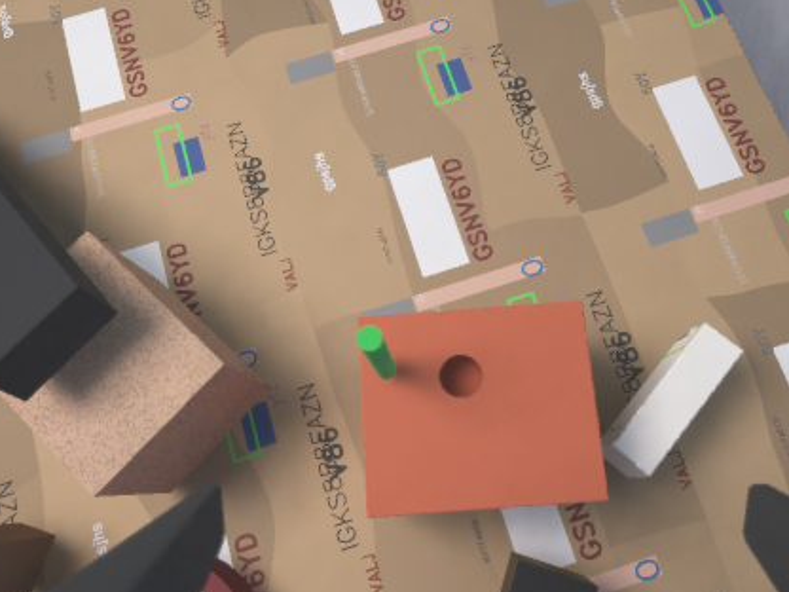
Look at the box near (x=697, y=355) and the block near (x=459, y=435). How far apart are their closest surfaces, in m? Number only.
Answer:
0.013
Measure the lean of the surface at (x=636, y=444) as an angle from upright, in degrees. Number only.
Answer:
90
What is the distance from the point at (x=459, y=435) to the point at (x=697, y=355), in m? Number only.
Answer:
0.119
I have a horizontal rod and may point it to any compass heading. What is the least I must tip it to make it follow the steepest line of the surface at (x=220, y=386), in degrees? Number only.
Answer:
90
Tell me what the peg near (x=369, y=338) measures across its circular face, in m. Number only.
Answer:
0.008
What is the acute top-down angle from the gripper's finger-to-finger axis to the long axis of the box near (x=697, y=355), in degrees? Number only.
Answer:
49
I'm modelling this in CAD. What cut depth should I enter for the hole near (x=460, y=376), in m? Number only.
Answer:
0.014
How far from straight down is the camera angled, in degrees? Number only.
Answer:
16
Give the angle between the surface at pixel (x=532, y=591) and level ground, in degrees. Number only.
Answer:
0
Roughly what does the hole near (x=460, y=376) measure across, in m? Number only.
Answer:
0.017
